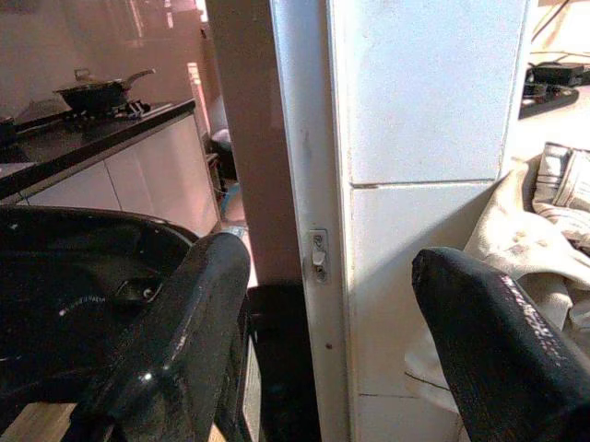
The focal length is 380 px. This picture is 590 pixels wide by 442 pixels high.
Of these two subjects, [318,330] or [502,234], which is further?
[318,330]

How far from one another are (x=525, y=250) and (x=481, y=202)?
66mm

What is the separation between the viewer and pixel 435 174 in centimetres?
29.9

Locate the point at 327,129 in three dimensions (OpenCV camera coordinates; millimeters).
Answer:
(24, -76, 314)

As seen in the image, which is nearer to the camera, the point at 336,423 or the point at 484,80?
the point at 484,80

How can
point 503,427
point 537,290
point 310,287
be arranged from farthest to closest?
point 310,287 > point 537,290 > point 503,427

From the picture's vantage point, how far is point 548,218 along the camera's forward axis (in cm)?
30.2

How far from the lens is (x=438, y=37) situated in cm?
25.2

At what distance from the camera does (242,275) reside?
0.095 m

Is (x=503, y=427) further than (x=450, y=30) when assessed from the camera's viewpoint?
No

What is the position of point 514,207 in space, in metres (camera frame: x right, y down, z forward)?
(0.172, -0.011, 0.297)

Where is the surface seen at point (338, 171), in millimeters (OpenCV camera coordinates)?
(34, -42, 321)

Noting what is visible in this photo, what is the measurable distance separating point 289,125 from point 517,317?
277mm

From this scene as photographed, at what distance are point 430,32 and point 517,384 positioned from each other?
0.823 ft

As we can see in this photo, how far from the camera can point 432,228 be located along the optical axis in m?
0.324

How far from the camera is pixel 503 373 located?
63 millimetres

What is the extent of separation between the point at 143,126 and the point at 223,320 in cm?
107.8

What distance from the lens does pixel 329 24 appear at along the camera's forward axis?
27.0 cm

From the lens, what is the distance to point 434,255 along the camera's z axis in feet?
0.312

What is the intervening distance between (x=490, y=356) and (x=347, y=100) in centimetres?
25.5

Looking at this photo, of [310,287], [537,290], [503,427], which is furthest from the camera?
[310,287]

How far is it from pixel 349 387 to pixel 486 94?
355 millimetres

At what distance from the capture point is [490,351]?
0.220 feet
